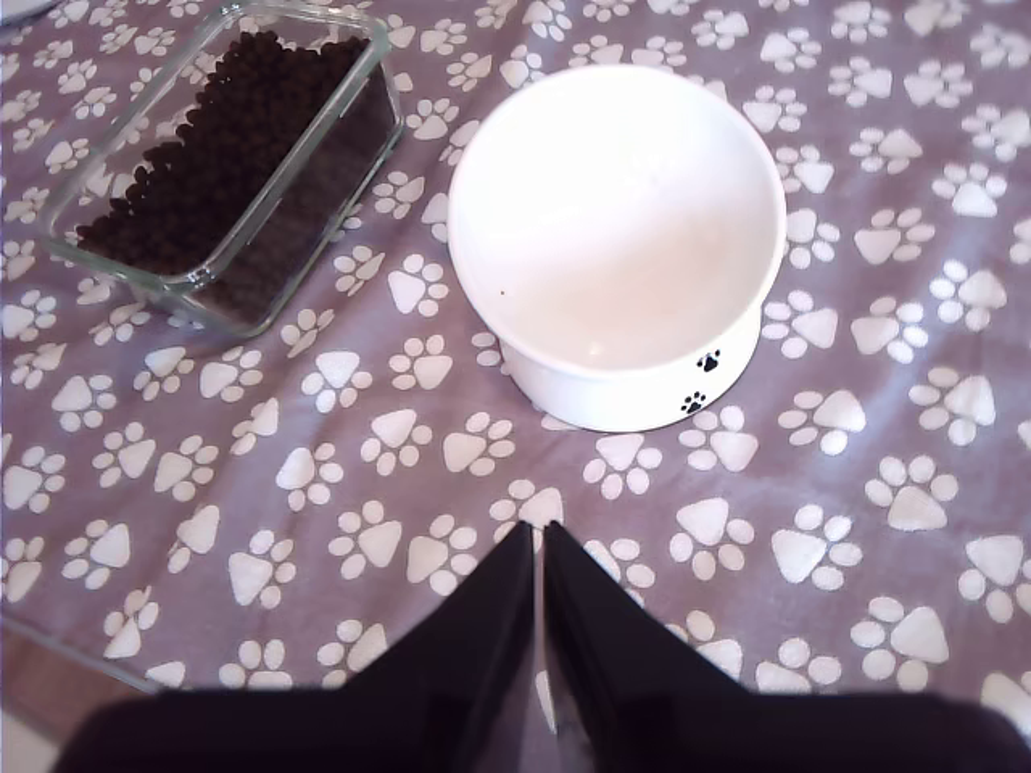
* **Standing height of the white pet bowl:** 3.4 inches
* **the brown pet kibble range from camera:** 16.2 inches
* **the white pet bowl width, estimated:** 5.1 inches
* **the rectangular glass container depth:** 14.2 inches
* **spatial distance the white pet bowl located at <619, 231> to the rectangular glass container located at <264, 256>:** 6.8 inches
